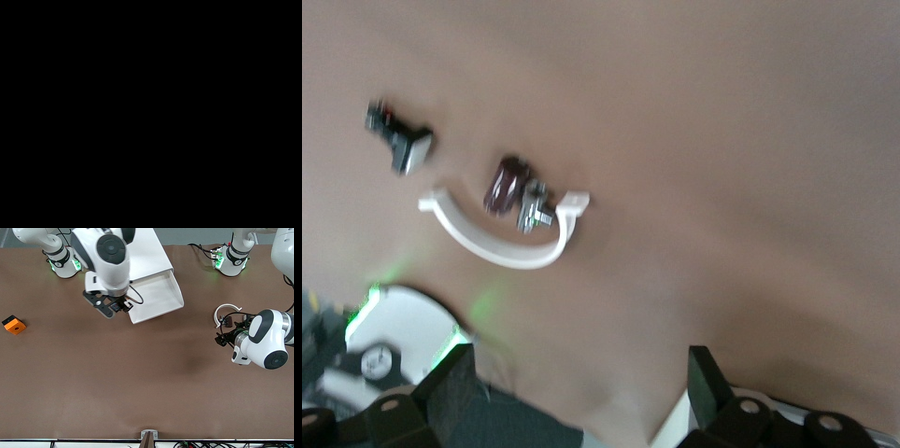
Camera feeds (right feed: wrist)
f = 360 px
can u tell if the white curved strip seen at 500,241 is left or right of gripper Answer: That's left.
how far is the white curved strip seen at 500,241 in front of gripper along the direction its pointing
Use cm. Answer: 27.3 centimeters.
